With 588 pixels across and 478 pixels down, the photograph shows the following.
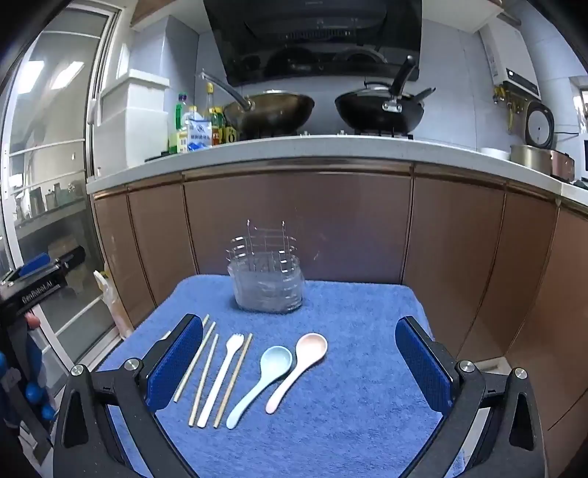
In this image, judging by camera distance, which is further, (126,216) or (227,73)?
(227,73)

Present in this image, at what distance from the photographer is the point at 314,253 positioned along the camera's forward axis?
1.744ft

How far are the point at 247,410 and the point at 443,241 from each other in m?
0.528

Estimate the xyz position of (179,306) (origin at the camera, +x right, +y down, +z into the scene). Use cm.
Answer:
(-27.3, 12.7, 45.6)

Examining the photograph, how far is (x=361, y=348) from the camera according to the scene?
13.26 inches

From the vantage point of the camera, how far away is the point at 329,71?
0.756 m

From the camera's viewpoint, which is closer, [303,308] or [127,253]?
[303,308]

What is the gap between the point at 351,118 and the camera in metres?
0.637

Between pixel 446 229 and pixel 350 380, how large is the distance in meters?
0.402

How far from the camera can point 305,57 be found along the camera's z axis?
708mm

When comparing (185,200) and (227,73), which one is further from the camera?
(227,73)

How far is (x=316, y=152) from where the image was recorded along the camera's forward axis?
43.5 cm

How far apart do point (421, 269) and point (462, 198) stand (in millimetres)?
204

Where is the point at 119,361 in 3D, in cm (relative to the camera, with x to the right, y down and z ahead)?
(-33.0, 20.3, 27.8)

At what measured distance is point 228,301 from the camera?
0.478 metres

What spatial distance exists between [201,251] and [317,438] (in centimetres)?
52.9

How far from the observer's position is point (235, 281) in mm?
427

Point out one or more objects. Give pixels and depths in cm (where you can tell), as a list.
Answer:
- wire holder [266,279]
- chopsticks [203,379]: 27.7 cm
- towel-covered desk [368,386]: 26.5 cm
